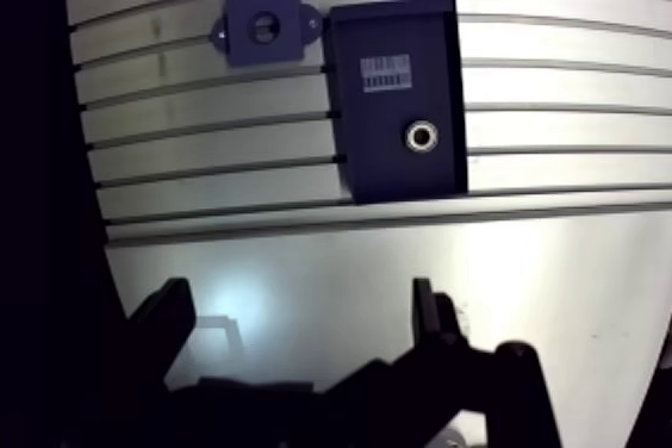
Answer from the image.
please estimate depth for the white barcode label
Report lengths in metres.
0.453

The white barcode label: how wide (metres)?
0.050

